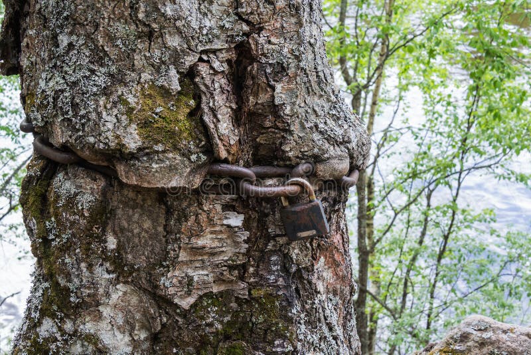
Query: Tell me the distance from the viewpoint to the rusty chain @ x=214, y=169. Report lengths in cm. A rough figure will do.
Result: Along the camera's viewing axis, the rusty chain @ x=214, y=169 is 74 cm out.
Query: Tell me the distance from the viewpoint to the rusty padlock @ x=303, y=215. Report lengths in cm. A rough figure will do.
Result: Along the camera's viewing axis, the rusty padlock @ x=303, y=215 is 76 cm out.
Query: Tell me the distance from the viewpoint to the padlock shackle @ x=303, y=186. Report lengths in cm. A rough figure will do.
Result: Along the camera's viewing axis, the padlock shackle @ x=303, y=186 is 76 cm out.
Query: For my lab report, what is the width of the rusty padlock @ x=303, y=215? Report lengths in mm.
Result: The estimated width of the rusty padlock @ x=303, y=215 is 53 mm.
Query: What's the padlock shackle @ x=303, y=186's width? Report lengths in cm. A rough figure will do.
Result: The width across the padlock shackle @ x=303, y=186 works out to 4 cm.
